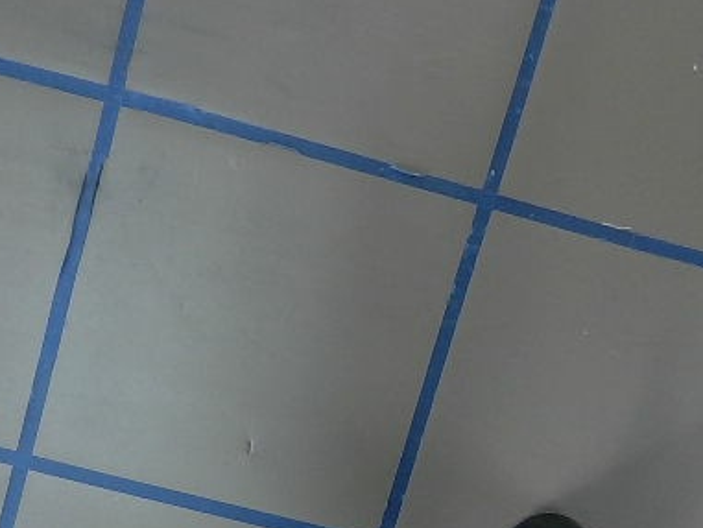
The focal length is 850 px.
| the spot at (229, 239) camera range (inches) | 20.9 |
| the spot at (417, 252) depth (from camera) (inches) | 21.6 |
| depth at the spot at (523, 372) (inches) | 22.3 |
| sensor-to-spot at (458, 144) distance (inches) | 21.5 |
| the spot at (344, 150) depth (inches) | 21.1 |
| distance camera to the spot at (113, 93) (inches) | 20.2 |
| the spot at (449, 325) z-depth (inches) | 21.9 |
